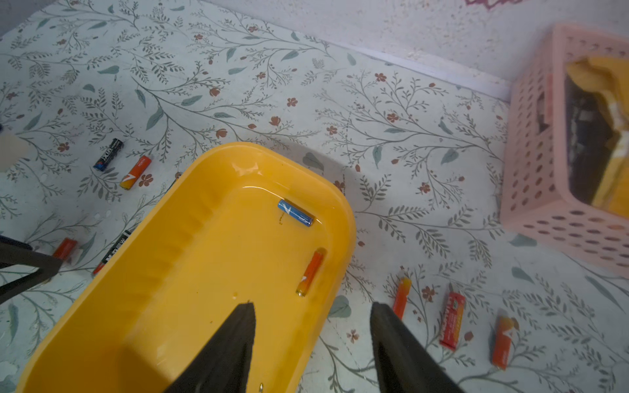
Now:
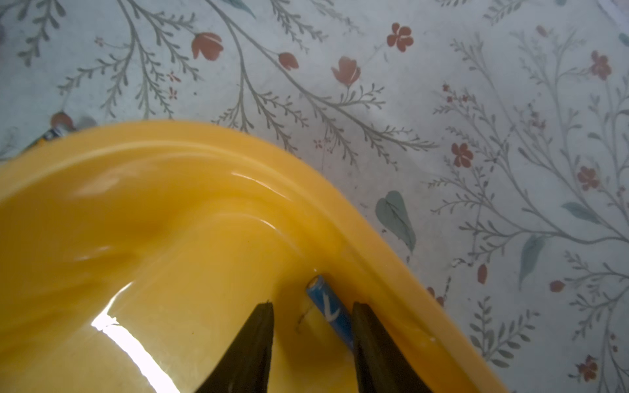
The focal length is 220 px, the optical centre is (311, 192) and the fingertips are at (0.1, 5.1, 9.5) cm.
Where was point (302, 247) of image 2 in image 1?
[273, 190]
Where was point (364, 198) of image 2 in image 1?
[297, 159]
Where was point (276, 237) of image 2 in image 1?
[261, 191]
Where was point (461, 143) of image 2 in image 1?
[330, 126]
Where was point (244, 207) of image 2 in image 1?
[246, 184]
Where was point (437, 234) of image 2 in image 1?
[332, 160]
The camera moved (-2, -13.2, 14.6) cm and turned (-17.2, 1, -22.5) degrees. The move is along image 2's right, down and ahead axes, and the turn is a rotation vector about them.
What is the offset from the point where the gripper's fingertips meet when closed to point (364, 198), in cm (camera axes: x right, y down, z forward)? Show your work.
Same point in image 1: (297, 159)
Lens distortion: small
Without the rotation = (297, 159) rotated by (17.2, -1, 22.5) degrees = (320, 84)
Parallax in y = 84 - 198 = -114 px
Pixels from centre = 84 - 192 = -108 px
Depth = (focal length * move down - pixels from centre * move ahead) / parallax = (220 * (-13.2) - (-108) * 14.6) / (-114) = (-2904 - (-1576.8)) / (-114) = -1327.2 / (-114) = 11.6 cm
Right of the camera = (x - centre x) * depth / focal length = (364 - 311) * 11.6 / 220 = 2.8 cm
Down from the camera = (y - centre y) * depth / focal length = (198 - 192) * 11.6 / 220 = 0.3 cm
From the fingertips = (right, down, depth) - fingertips = (2.8, 0.3, 11.6) - (0.1, 5.1, 9.5) = (2.7, -4.8, 2.1) cm
Between the fingers? no
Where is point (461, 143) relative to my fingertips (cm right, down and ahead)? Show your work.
Same point in image 1: (330, 126)
Lens distortion: small
Without the rotation = (330, 126) rotated by (17.2, -1, 22.5) degrees = (370, 61)
Parallax in x = 370 - 461 = -91 px
Pixels from centre = 370 - 311 = 59 px
Depth = (focal length * move right - pixels from centre * move ahead) / parallax = (220 * (-2) - 59 * 14.6) / (-91) = (-440 - 861.4) / (-91) = -1301.4 / (-91) = 14.3 cm
Right of the camera ~ 9.7 cm
Down from the camera ~ -3.0 cm
From the fingertips = (right, down, depth) - fingertips = (9.7, -3.0, 14.3) - (0.1, 5.1, 9.5) = (9.6, -8.1, 4.8) cm
Between the fingers? no
